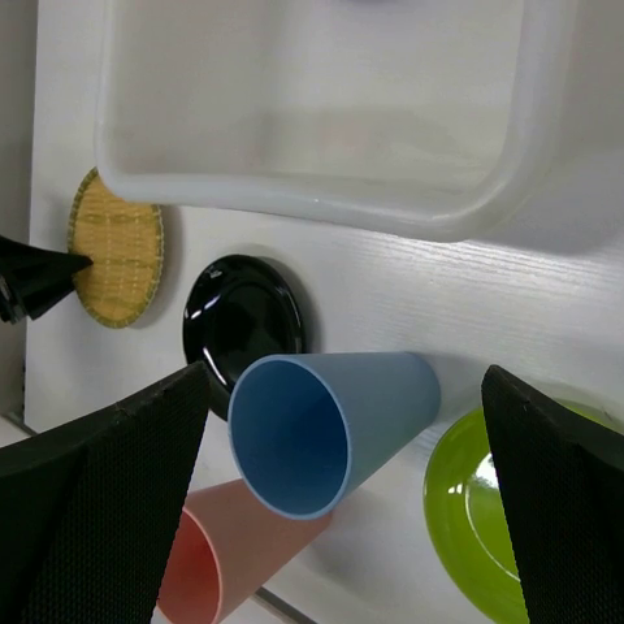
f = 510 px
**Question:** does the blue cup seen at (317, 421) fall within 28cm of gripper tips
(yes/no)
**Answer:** Yes.

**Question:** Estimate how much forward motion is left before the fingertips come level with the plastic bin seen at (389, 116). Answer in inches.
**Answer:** ~10.2in.

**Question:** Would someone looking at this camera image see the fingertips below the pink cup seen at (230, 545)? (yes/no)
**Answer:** No.

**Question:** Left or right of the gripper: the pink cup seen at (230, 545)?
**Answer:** Left.

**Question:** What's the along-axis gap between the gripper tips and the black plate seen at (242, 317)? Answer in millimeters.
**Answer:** ~200mm.

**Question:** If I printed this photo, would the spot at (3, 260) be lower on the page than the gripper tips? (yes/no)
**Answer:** No.

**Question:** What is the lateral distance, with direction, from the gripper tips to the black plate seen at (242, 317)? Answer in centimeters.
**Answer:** Left: 10.3cm.

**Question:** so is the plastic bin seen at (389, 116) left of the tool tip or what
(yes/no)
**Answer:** No.

